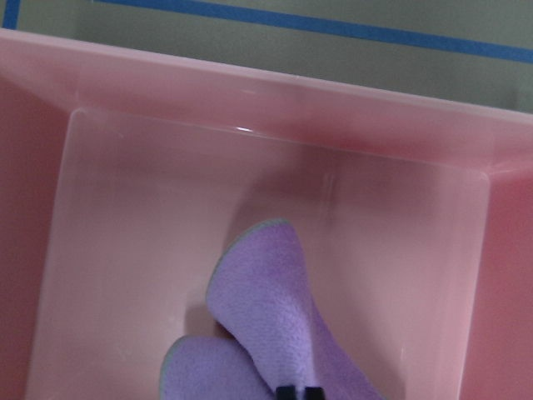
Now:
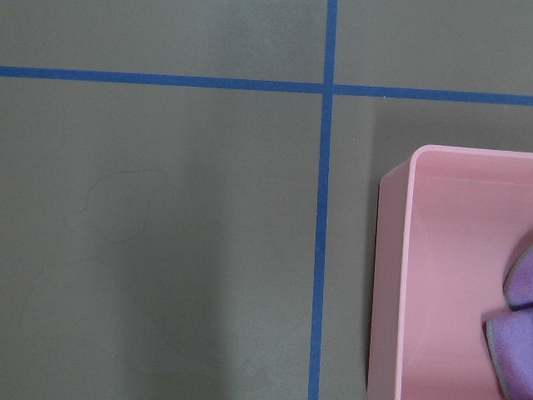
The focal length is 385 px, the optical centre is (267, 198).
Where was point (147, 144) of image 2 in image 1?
out of view
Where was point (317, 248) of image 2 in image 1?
out of view
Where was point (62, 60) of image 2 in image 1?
out of view
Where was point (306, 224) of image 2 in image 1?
out of view
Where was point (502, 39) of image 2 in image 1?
out of view
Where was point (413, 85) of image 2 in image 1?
out of view
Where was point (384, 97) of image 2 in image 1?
[93, 0]
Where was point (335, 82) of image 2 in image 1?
out of view
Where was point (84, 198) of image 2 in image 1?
out of view
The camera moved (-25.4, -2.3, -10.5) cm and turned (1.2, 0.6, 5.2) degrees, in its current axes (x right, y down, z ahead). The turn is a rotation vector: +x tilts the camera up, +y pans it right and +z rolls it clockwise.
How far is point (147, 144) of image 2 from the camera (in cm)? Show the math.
Match in image 1: out of view, so can't triangulate
Depth by eye ≈ 37.5 cm
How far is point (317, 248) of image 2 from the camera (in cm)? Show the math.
Match in image 1: out of view, so can't triangulate
Depth by eye ≈ 37.2 cm
